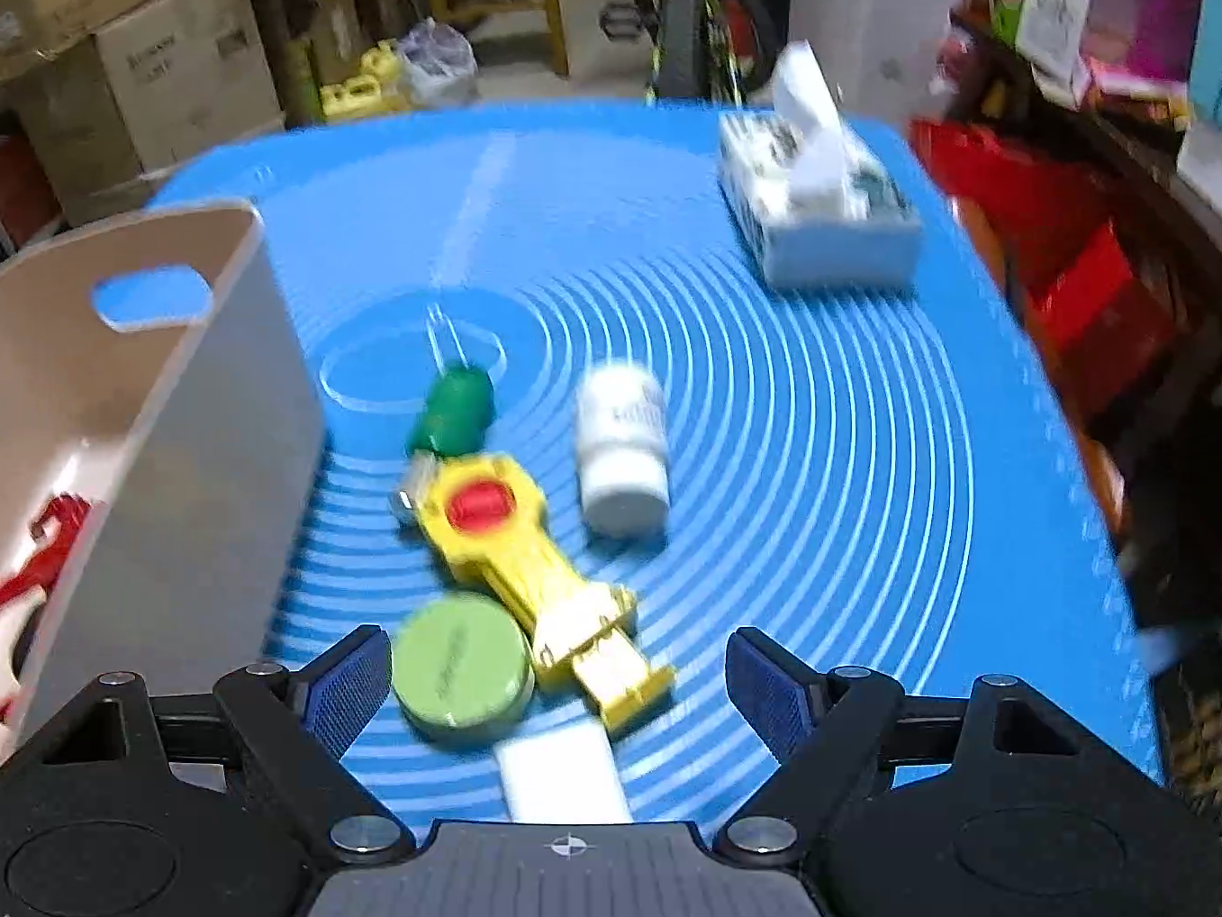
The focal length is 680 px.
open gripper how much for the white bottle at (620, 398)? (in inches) Something like 1.4 in.
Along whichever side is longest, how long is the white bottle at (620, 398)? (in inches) That's around 2.8 in.
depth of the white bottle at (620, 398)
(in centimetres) Close to 26.4 cm.
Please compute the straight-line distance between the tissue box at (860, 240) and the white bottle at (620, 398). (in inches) That's roughly 7.1 in.
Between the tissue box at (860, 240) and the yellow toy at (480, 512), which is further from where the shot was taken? The tissue box, it's more distant.
